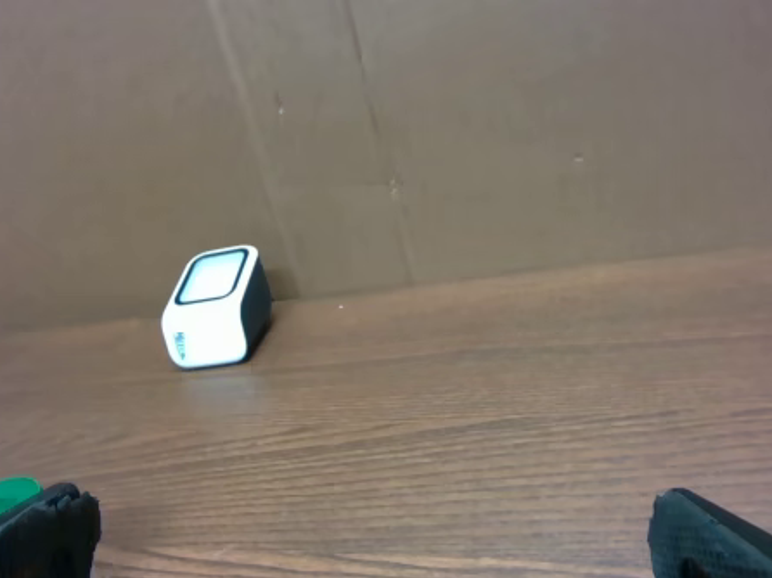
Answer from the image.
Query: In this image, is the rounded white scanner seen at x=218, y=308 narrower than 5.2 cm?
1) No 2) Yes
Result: 1
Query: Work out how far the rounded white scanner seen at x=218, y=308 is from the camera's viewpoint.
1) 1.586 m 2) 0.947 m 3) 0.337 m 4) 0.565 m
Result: 4
